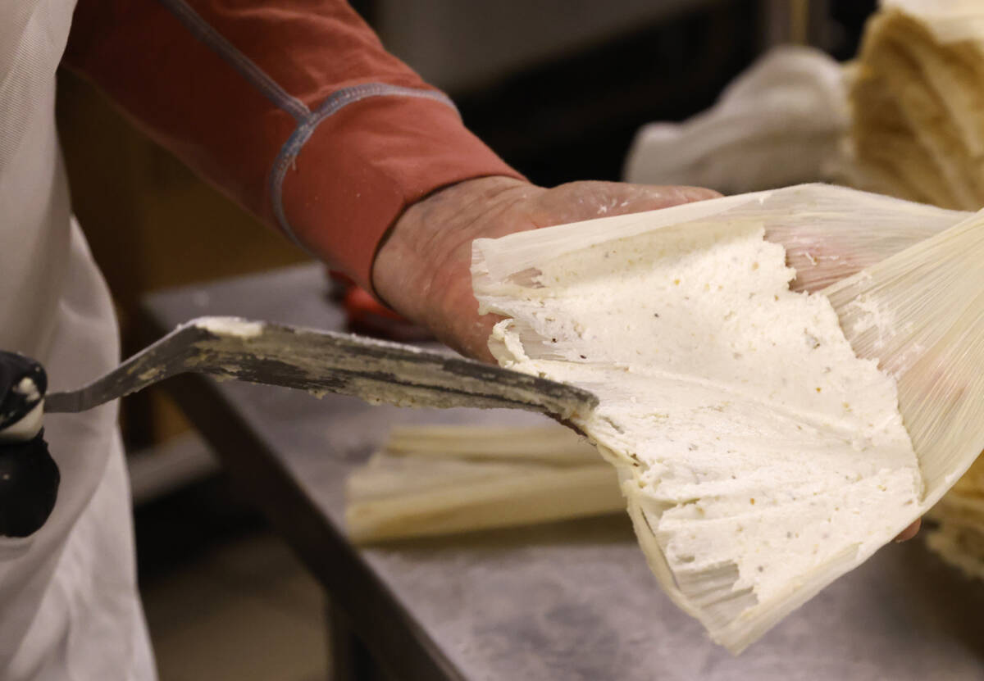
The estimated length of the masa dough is 15.9 centimeters.
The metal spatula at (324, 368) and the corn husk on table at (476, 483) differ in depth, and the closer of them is the metal spatula.
